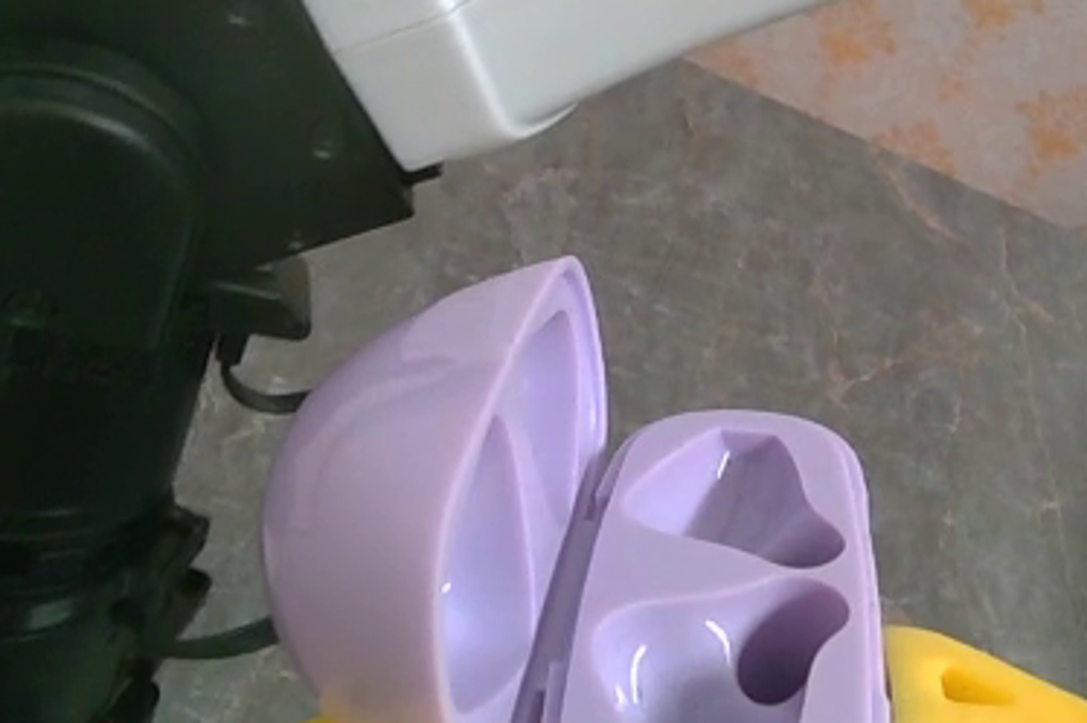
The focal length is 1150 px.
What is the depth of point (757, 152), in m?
0.643
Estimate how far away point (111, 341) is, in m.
0.158
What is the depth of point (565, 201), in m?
0.560
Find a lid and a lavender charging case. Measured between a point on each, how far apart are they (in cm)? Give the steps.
Lid: pixel (431, 468), depth ≈ 6.3 cm
Lavender charging case: pixel (649, 622), depth ≈ 7.3 cm
Offset across the image ≈ 1.6 cm
Depth offset = 7.3 - 6.3 = 1.0 cm
Distance = √(offset across the image² + depth offset²) = √(1.6² + 1.0²) = 1.9 cm
